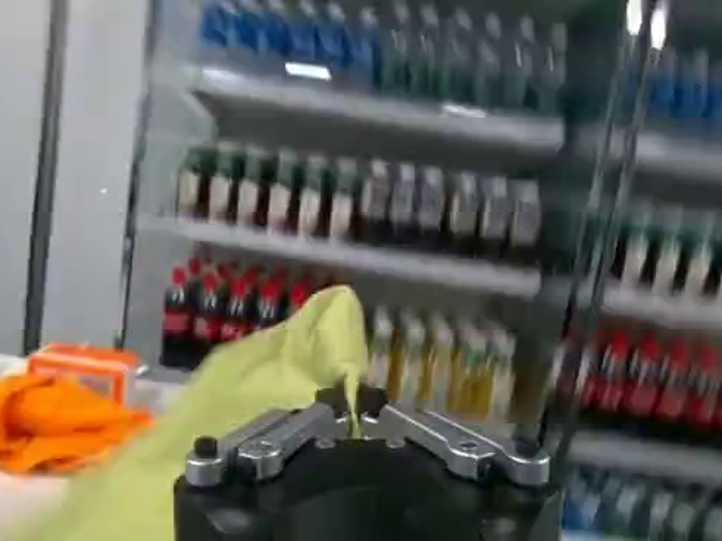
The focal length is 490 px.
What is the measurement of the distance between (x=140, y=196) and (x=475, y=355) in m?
0.846

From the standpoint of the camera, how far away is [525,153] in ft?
4.123

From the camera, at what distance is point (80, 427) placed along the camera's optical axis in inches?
24.06

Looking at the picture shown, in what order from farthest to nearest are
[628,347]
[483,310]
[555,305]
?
[483,310], [628,347], [555,305]

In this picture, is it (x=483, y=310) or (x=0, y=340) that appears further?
(x=0, y=340)

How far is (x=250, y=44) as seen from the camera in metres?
1.166

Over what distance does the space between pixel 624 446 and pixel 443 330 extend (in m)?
0.491

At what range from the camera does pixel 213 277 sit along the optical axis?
116.8 centimetres

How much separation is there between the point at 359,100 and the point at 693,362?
1.001 m

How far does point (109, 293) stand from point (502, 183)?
4.535ft

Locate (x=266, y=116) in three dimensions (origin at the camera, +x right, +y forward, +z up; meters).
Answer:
(-0.259, 1.316, 0.420)

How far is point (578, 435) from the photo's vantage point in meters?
1.182

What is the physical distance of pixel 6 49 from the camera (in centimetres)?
164.4

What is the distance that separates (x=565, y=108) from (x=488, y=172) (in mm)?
269

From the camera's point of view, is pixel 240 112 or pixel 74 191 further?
pixel 74 191

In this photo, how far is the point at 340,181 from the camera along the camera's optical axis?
1.146 meters

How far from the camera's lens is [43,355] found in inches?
28.14

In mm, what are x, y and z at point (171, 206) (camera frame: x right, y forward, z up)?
(-469, 1166, 158)

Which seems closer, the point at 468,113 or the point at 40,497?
the point at 40,497

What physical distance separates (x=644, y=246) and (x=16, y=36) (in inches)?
82.89

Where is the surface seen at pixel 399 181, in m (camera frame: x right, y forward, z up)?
(0.087, 1.151, 0.208)

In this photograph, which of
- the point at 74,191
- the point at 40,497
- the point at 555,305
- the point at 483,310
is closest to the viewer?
the point at 40,497

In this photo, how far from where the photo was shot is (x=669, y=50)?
4.050ft
